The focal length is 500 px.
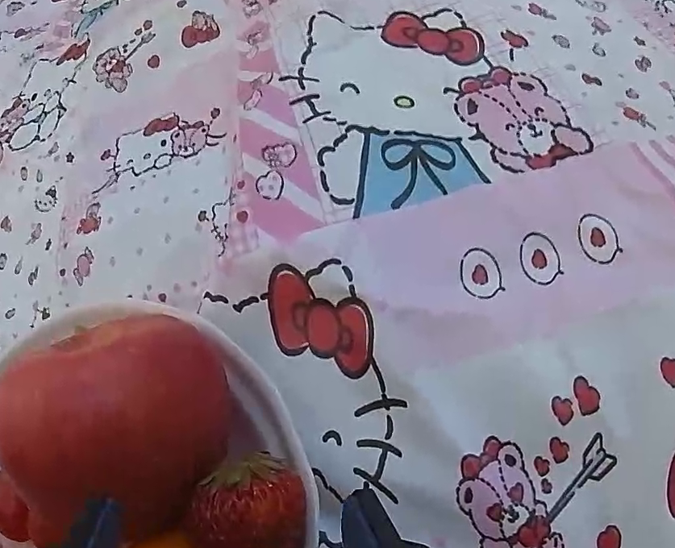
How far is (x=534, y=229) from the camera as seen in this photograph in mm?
163

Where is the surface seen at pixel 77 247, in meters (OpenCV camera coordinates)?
(-0.130, -0.018, 0.228)

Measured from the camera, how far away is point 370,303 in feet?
0.544

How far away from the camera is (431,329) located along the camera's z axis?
6.22 inches

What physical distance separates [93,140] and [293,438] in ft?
0.750

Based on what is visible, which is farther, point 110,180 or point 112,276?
point 110,180

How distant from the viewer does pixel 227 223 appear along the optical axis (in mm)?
197

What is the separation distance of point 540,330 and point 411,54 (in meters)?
0.141

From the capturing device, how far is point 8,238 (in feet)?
0.831

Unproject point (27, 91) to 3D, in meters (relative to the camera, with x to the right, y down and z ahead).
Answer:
(-0.248, -0.171, 0.345)

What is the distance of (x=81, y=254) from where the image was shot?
22.4 centimetres

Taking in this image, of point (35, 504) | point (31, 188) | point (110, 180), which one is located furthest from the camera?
point (31, 188)

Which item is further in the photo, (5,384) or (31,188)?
(31,188)

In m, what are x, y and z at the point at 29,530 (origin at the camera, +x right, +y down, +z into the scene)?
(-0.123, 0.101, 0.152)

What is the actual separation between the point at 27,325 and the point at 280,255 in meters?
0.142

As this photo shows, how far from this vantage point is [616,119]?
0.172 m

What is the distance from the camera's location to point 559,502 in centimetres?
12.8

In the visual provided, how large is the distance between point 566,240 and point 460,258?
1.51 inches

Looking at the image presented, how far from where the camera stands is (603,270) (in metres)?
0.148

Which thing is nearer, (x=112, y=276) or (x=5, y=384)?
(x=5, y=384)

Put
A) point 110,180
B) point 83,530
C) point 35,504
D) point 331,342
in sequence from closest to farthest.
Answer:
point 83,530 < point 35,504 < point 331,342 < point 110,180

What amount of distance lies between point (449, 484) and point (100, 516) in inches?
3.95

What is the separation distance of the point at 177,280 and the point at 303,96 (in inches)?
3.99
